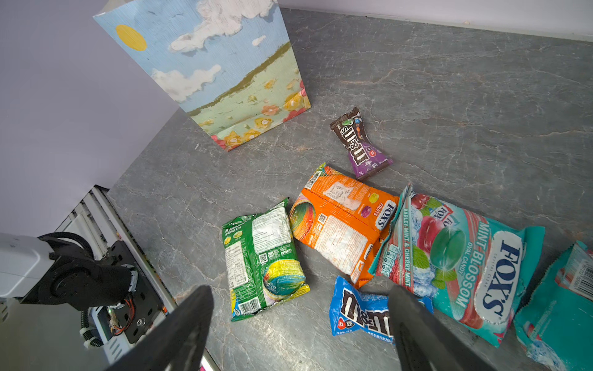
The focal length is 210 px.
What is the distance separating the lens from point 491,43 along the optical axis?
382 mm

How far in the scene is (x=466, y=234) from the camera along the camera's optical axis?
24.9 centimetres

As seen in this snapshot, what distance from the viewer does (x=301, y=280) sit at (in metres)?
0.30

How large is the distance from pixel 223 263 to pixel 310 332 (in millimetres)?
177

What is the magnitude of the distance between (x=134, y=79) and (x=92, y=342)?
53.2 centimetres

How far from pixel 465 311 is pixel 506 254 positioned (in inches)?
3.03

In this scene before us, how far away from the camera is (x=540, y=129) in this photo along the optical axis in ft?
0.99

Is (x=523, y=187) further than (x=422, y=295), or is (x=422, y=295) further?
(x=523, y=187)

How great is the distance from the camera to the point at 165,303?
1.210 ft

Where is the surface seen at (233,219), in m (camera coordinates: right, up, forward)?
(-0.123, -0.068, 0.395)

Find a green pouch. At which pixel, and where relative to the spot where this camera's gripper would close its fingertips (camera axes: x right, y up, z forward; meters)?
(262,260), offset (-0.052, -0.059, 0.211)

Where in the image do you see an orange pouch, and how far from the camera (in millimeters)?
(343, 221), 295 millimeters

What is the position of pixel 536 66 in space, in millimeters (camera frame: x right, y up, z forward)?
(392, 174, 340)

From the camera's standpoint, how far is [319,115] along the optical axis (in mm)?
432

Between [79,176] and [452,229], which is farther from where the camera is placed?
[79,176]

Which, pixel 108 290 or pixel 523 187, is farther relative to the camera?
pixel 108 290

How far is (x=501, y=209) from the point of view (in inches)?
10.94

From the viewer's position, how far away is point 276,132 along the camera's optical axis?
1.470 feet

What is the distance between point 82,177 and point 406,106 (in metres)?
0.78
